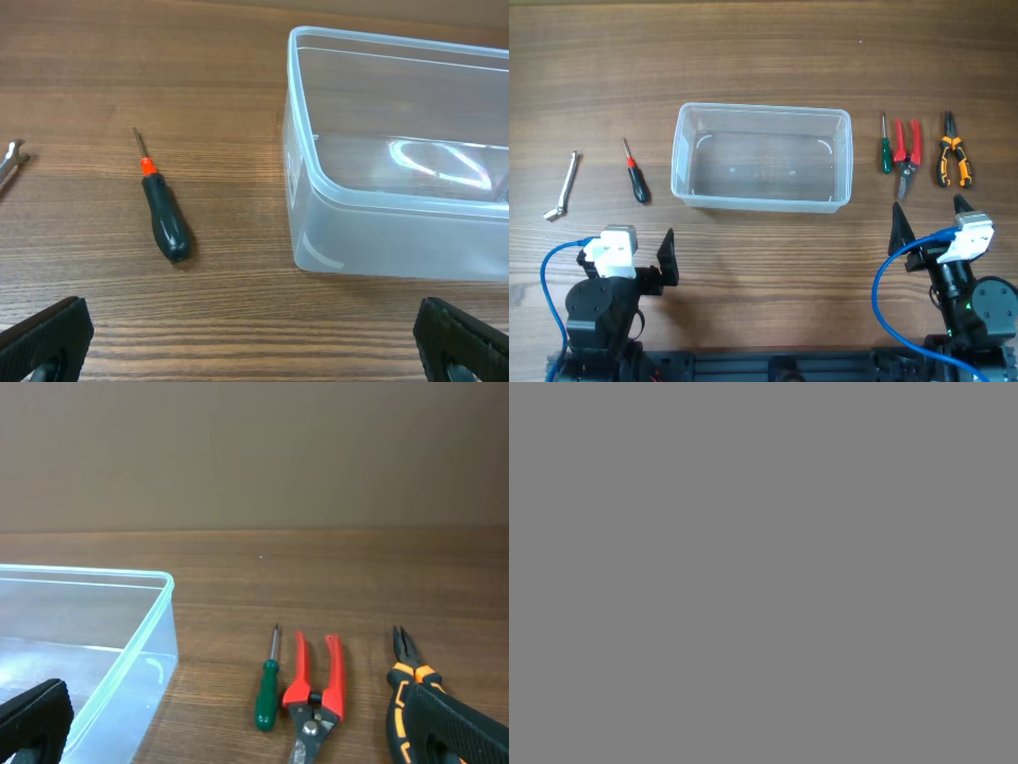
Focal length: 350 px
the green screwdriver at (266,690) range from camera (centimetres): 29.9
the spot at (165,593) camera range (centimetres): 28.0
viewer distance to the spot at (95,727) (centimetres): 20.5
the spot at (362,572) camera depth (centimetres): 48.3
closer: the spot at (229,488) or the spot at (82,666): spot at (82,666)
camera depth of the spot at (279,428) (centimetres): 54.1
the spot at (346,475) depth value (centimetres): 56.8
